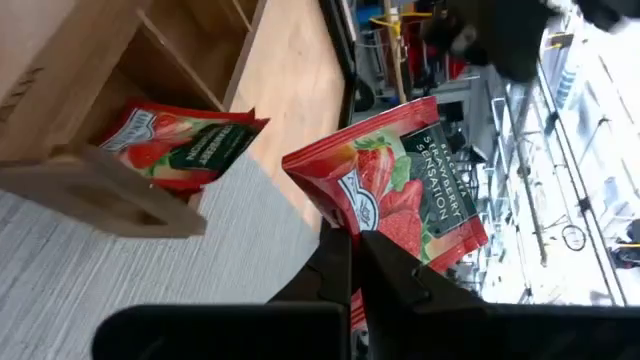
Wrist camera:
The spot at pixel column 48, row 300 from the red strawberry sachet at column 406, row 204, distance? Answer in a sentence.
They're about 16.8cm apart.
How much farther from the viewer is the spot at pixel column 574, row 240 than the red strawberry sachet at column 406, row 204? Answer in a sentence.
It's 336.4cm farther away.
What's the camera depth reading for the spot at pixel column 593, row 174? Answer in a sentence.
It's about 356.4cm away.
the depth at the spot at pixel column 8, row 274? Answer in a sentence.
The depth is 13.6cm.
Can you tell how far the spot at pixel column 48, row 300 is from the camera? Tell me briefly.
Depth: 14.8cm.
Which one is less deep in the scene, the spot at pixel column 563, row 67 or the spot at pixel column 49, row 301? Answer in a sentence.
The spot at pixel column 49, row 301 is closer to the camera.
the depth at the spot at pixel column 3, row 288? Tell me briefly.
About 13.4cm from the camera.
